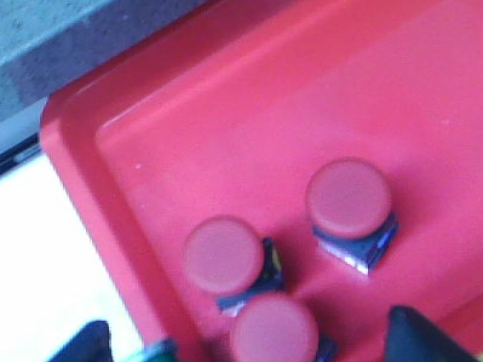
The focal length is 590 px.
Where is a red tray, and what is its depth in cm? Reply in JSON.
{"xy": [455, 53], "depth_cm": 35.2}
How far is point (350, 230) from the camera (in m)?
0.257
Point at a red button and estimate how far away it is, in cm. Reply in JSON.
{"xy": [348, 193], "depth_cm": 26.1}
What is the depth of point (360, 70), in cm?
36.0
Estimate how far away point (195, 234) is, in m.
0.265
